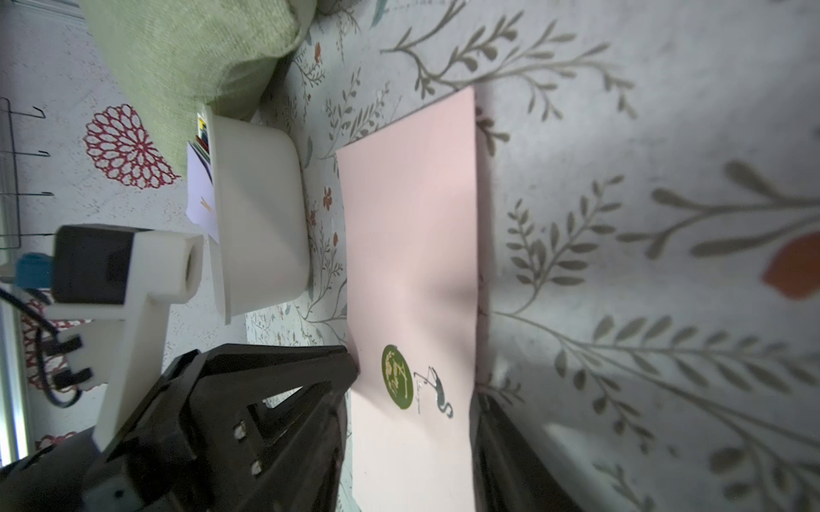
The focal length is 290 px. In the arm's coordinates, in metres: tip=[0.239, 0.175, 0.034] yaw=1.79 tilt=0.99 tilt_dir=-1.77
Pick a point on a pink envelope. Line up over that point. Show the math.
Pink envelope: at (408, 169)
Going straight down, the gripper lands at: (460, 389)
Offset right in the image ~ -0.031 m
Offset up in the image ~ 0.080 m
Image right, in the arm's axes = (cos(yaw), sin(yaw)) = (cos(1.79), sin(1.79)) = (-0.217, 0.976)
Image up, in the arm's axes = (-sin(yaw), cos(yaw)) = (-0.976, -0.217)
Move = offset right * image right + offset up * image up = -0.031 * (-0.217, 0.976) + 0.080 * (-0.976, -0.217) = (-0.071, -0.048) m
New position = tip + move = (0.239, 0.175) + (-0.071, -0.048) = (0.168, 0.127) m
Distance to move = sqrt((-0.071)**2 + (-0.048)**2) = 0.086 m
Lined up already (within 0.02 m)? 0.086 >= 0.02, so no
